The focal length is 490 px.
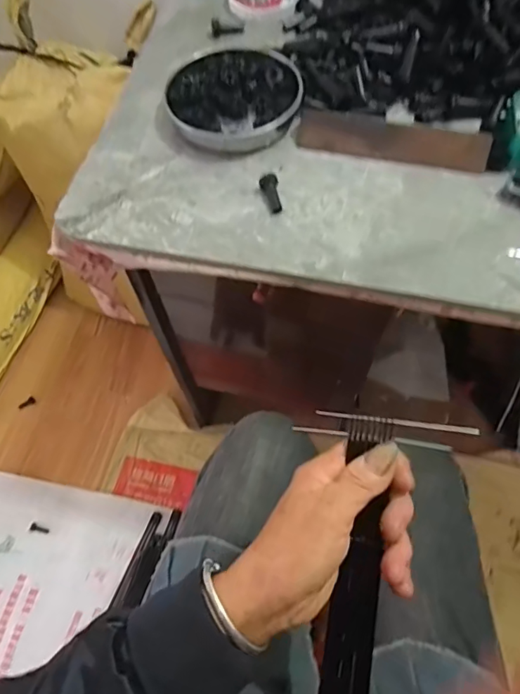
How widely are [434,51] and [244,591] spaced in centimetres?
54.6

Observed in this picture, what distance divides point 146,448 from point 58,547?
27.8cm

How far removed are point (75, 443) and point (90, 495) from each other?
141mm

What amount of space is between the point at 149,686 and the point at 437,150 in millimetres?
481

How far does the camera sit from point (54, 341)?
1303 mm

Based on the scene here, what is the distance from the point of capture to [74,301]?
1.346 meters

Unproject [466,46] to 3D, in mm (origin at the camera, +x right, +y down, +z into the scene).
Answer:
(212, -307, 503)

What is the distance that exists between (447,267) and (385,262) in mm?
54

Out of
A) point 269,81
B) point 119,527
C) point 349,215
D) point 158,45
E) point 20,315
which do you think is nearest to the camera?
point 349,215

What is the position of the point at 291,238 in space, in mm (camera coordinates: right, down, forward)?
(29, -98, 447)

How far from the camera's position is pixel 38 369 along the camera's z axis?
4.175ft

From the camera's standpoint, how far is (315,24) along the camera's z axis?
58.2cm

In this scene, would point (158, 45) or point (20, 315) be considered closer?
point (158, 45)

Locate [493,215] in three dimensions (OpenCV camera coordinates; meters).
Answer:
(0.214, -0.121, 0.450)

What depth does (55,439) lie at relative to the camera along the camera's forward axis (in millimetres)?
1191

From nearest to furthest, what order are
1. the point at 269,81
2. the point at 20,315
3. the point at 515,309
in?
1. the point at 515,309
2. the point at 269,81
3. the point at 20,315

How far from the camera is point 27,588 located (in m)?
1.038

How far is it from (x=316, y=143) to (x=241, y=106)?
9.8cm

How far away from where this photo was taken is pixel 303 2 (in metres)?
0.591

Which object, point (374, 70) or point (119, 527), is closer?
point (374, 70)

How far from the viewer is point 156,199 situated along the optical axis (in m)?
0.476

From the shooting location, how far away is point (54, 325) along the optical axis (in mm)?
1327
